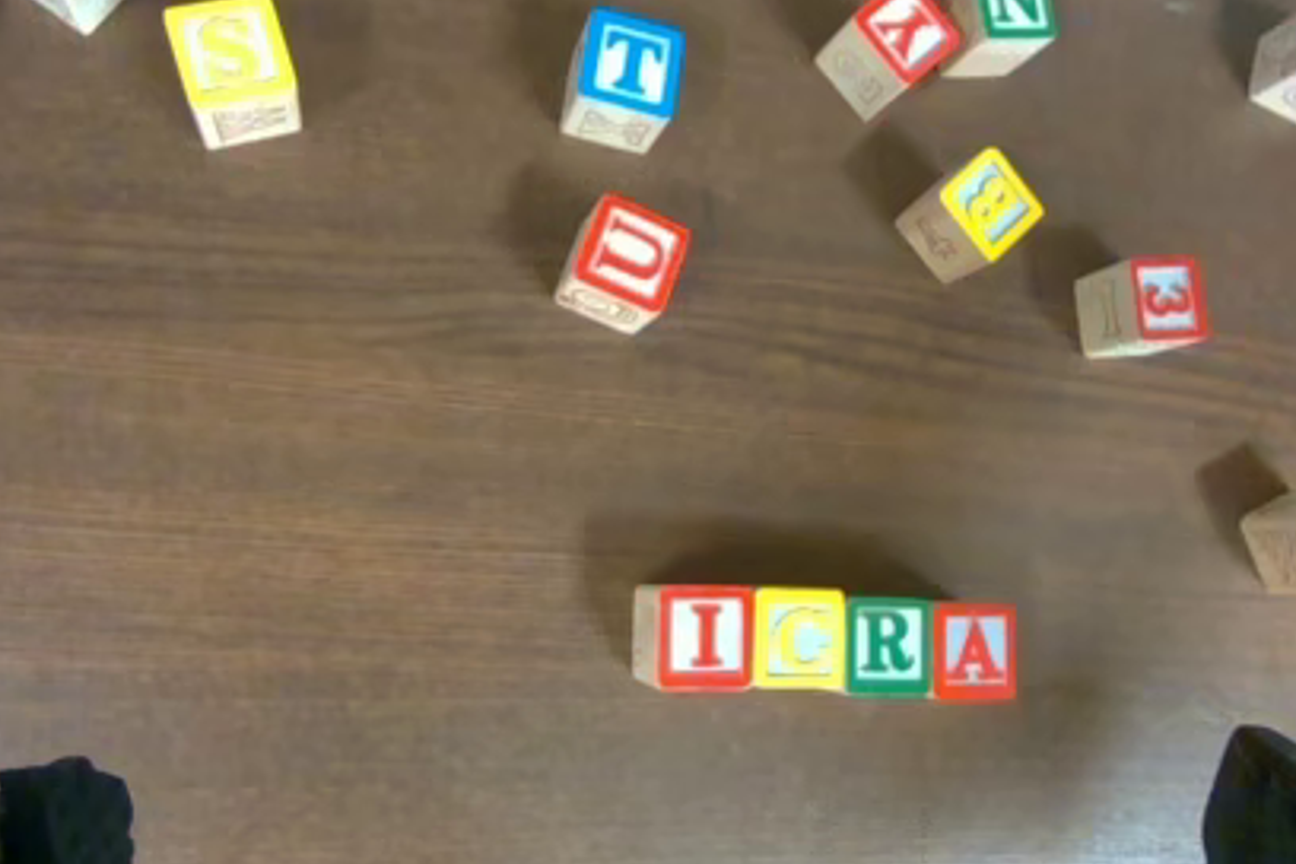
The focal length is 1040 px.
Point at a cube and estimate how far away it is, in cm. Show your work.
Pixel: (230, 46)
Opposite edges: (182, 84), (286, 55)
Apparent size = √((286 - 182)² + (84 - 55)²) = 108 px
Actual size ≈ 3.0 cm
Distance from the camera = focal length · actual size / apparent size = 1040 · 3.0 / 108 = 28.9 cm
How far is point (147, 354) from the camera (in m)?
0.308
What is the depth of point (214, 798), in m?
0.299
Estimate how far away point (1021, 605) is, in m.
0.373
